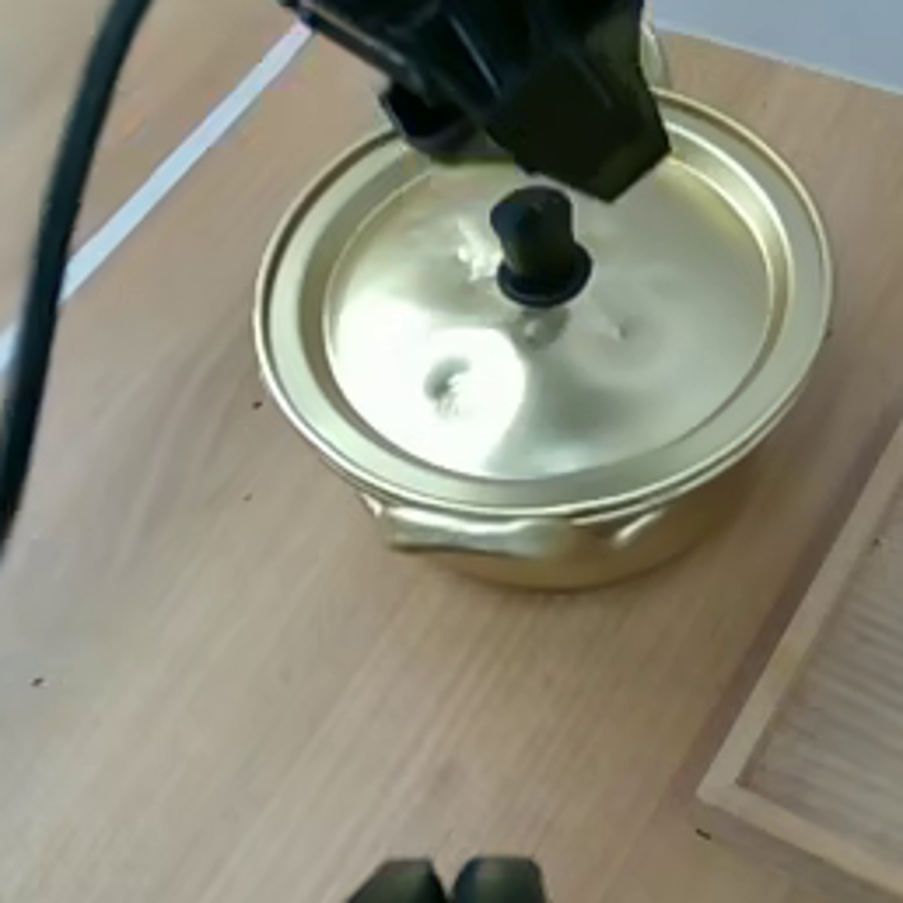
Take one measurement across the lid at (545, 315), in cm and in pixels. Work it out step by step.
Physical size ≈ 16.5 cm
Opposite edges: (263, 361), (827, 270)
Size in the image = √((827 − 263)² + (361 − 270)²) = 571 px
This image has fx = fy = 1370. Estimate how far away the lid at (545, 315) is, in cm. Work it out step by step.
Distance = focal length × physical size ÷ size in the image = 1370 × 16.5 ÷ 571 = 39.6 cm
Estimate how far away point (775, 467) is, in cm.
44.8
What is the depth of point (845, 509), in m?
0.436
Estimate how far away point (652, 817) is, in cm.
38.8
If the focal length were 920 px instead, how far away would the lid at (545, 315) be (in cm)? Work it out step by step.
Distance = focal length × physical size ÷ size in the image = 920 × 16.5 ÷ 571 = 26.6 cm
